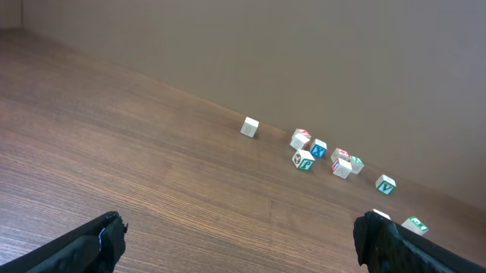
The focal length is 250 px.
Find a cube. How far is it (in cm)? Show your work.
Location: (302, 159)
Edges: (294, 154), (312, 165)
Span in pixels = sqrt((312 - 294)^2 + (165 - 154)^2) = 21 px
Physical span: about 4.3 cm
Distance from the camera = focal length * physical span / span in pixels = 250 * 4.3 / 21 = 51.2 cm
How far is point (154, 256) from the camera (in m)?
0.249
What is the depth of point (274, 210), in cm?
37.7
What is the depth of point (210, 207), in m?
0.333
